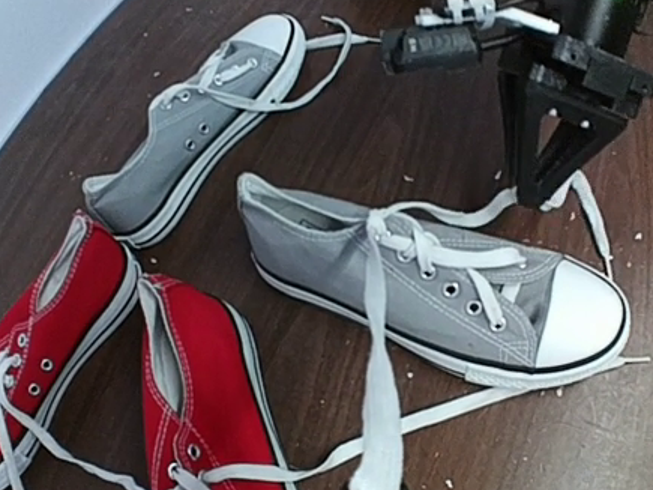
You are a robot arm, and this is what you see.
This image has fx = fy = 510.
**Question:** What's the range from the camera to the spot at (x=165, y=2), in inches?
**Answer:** Looks like 22.3 in.

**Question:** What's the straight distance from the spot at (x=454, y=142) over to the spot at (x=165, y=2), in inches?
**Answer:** It comes to 16.5 in.

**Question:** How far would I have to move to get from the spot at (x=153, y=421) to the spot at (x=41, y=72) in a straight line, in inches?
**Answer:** 19.2 in or so.

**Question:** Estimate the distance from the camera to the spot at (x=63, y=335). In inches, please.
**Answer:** It's 12.4 in away.

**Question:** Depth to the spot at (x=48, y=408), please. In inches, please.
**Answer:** Roughly 12.8 in from the viewpoint.

